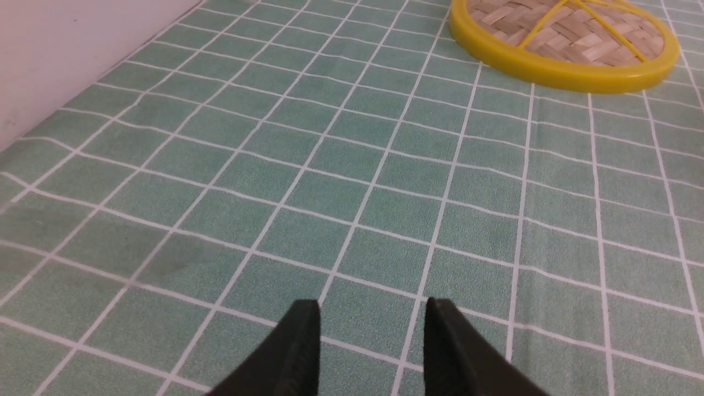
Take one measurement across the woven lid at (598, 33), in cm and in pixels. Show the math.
True size ≈ 17.6 cm
Edges: (489, 33), (661, 33)
Size in pixels = 661 - 489 = 172 px
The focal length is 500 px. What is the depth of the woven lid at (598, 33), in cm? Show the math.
Distance = focal length · true size / size in pixels = 500 · 17.6 / 172 = 51.2 cm
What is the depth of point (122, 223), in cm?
29.8
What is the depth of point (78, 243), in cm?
28.5
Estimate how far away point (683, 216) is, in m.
0.329
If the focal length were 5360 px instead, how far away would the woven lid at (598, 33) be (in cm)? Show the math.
Distance = focal length · true size / size in pixels = 5360 · 17.6 / 172 = 548.5 cm
